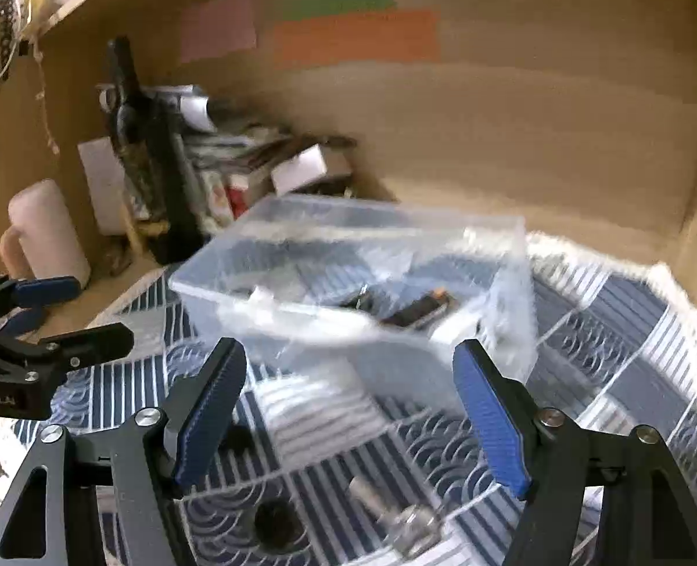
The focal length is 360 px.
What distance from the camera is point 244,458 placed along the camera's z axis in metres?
0.21

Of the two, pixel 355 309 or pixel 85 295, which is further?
pixel 85 295

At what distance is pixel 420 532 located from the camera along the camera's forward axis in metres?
0.16

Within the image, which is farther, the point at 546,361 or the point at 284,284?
the point at 284,284

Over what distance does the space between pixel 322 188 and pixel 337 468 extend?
1.006ft

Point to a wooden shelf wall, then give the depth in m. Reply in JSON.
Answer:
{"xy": [531, 116], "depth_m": 0.311}

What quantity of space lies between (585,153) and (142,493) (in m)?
0.42

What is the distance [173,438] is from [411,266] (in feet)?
1.05

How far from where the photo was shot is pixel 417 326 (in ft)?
0.94

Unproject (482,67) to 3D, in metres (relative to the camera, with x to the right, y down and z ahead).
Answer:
(0.140, -0.220, 0.302)

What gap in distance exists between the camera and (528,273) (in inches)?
8.82

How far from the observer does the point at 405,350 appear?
0.661 feet

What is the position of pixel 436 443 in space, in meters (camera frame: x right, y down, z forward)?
(0.057, 0.105, 0.212)

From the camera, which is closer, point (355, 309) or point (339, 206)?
point (355, 309)

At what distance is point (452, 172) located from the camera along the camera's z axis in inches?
15.30

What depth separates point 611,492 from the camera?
0.06 m

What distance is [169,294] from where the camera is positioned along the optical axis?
35.9cm

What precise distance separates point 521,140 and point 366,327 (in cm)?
28.1
